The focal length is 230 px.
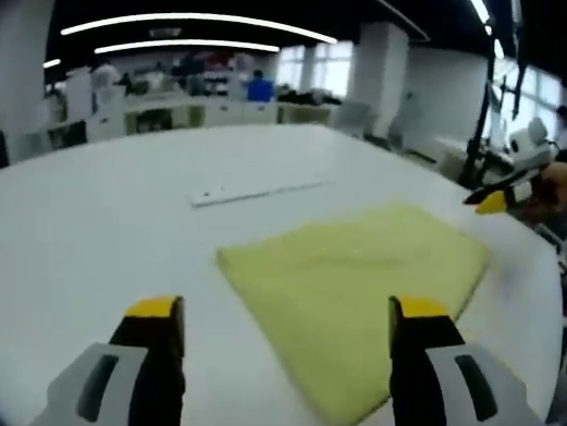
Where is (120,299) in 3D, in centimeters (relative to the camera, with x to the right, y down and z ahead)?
(-16.0, 8.7, 17.5)

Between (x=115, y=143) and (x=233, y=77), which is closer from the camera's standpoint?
(x=115, y=143)

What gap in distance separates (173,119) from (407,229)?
186.01 inches

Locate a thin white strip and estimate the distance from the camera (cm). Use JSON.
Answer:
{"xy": [254, 192], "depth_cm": 40.0}

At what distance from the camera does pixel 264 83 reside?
2292mm

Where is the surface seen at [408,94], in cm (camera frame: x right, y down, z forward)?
(260.4, -242.1, 382.8)

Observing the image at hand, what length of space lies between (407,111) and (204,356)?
513.1 centimetres

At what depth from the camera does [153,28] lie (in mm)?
3788

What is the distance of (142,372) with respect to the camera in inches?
1.97

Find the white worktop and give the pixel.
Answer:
[58, 229]

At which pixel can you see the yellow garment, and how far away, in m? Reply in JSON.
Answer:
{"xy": [357, 278], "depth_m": 0.238}

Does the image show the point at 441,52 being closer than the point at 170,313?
No

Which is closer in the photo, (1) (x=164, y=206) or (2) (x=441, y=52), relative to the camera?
(1) (x=164, y=206)

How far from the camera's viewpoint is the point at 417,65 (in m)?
3.451

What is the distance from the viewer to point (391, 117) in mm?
3777

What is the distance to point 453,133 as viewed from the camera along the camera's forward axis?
129.93 inches

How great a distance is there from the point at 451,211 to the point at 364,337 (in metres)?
0.400

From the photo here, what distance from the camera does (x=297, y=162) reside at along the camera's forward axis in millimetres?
565

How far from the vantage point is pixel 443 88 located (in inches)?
125.23

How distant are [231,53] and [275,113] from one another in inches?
176.82
